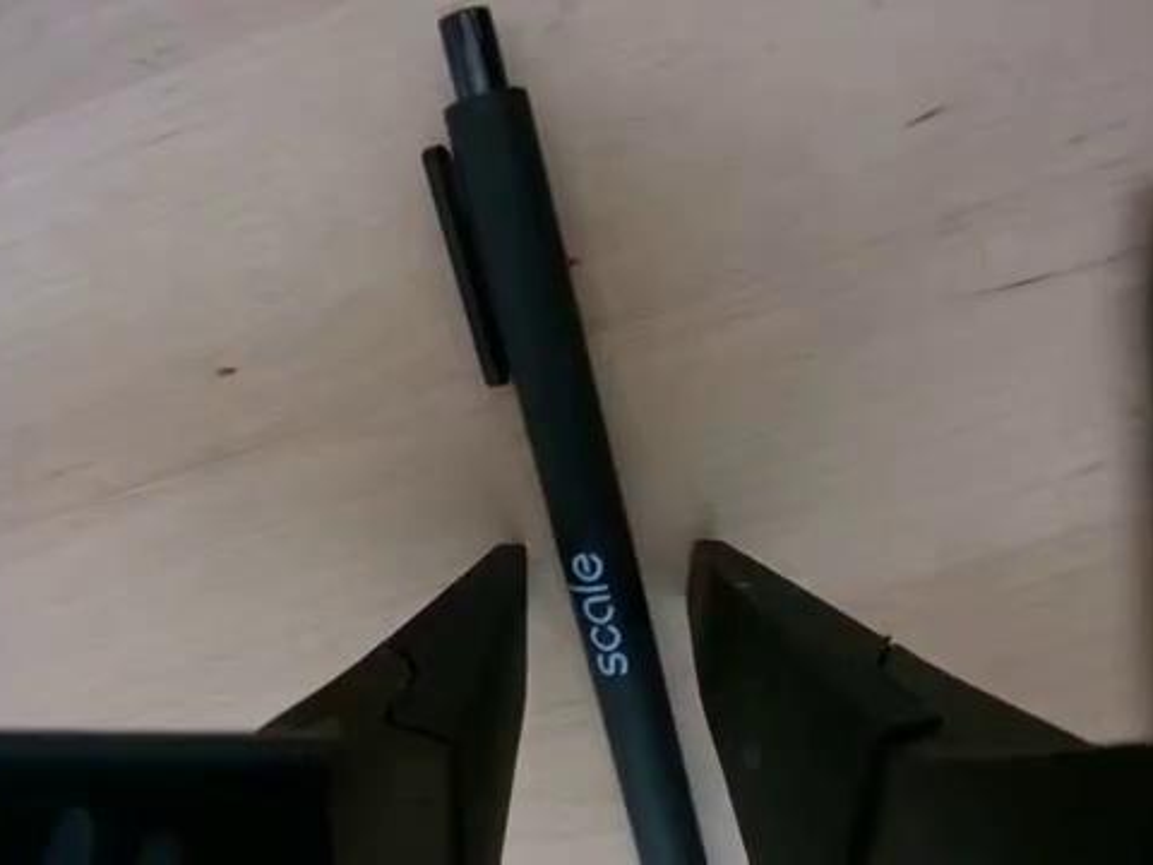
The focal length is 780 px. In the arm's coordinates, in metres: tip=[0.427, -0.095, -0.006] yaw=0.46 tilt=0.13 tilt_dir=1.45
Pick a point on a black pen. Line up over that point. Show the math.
Black pen: at (548, 412)
Where the gripper would land: (591, 575)
Offset right in the picture ≈ -0.007 m
Offset up in the picture ≈ 0.025 m
Picture right, in the arm's axes = (cos(yaw), sin(yaw)) = (cos(0.46), sin(0.46)) = (0.896, 0.444)
Picture up, in the arm's axes = (-sin(yaw), cos(yaw)) = (-0.444, 0.896)
Move = offset right * picture right + offset up * picture up = -0.007 * (0.896, 0.444) + 0.025 * (-0.444, 0.896) = (-0.017, 0.019) m
Target = tip + move = (0.427, -0.095) + (-0.017, 0.019) = (0.410, -0.076) m
Length of the move = sqrt((-0.017)^2 + 0.019^2) = 0.025 m
Lined up before the move (within 0.02 m)? 0.025 >= 0.02, so no
